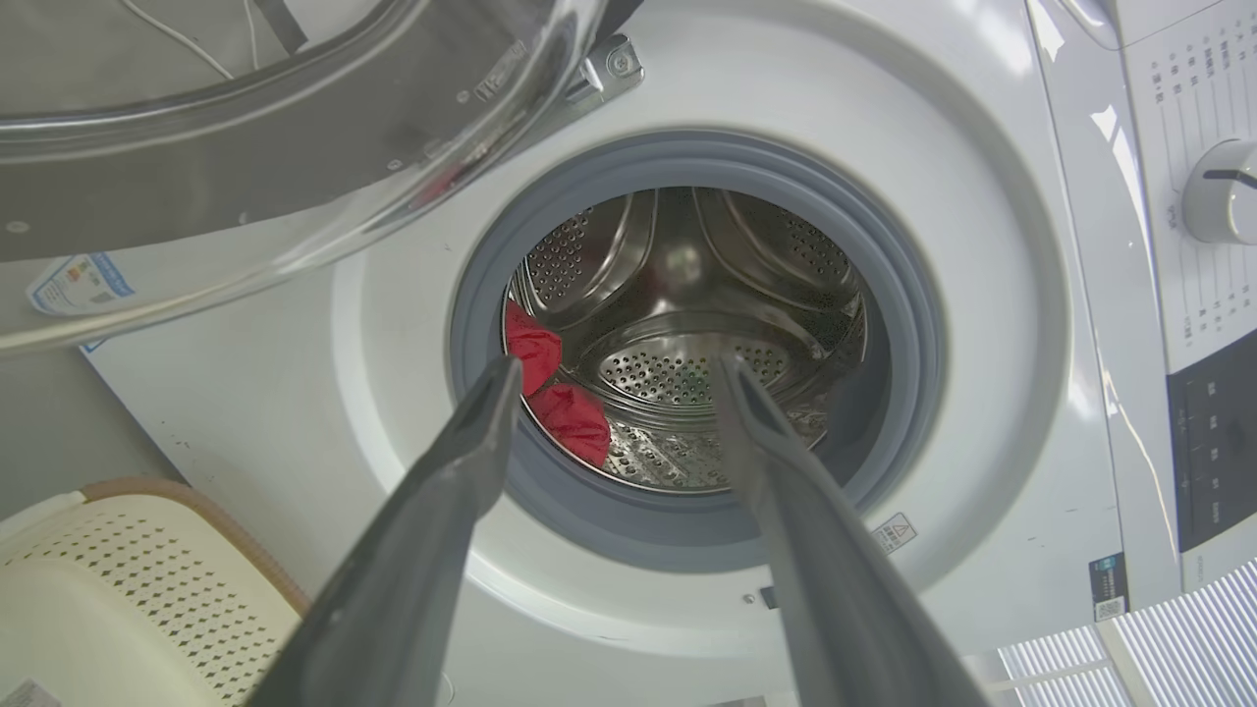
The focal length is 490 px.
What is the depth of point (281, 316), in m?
0.351
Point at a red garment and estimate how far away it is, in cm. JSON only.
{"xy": [565, 406], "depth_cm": 52.3}
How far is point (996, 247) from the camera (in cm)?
28.3
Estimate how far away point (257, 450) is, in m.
0.405
